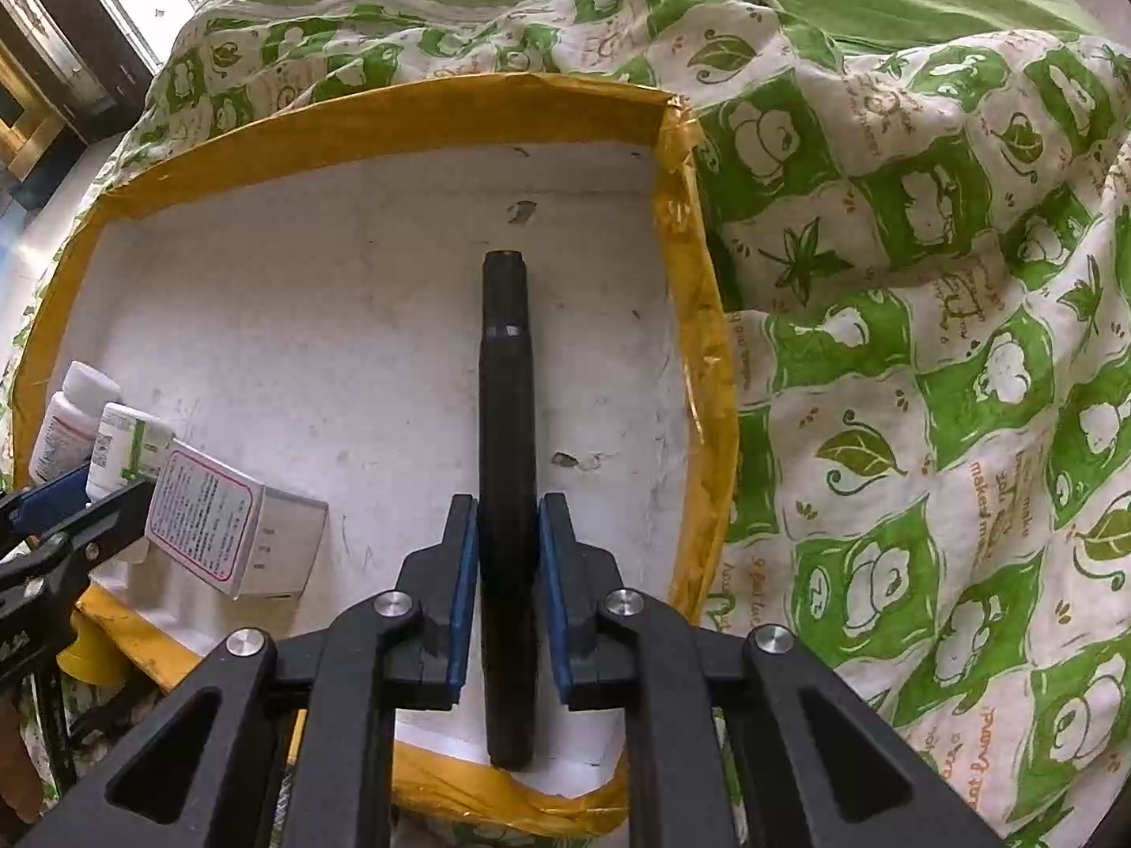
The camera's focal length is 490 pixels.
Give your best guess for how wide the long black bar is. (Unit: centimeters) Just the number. 1.4
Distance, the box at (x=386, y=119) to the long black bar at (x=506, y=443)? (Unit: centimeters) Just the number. 11.3
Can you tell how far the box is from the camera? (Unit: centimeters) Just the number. 14.2
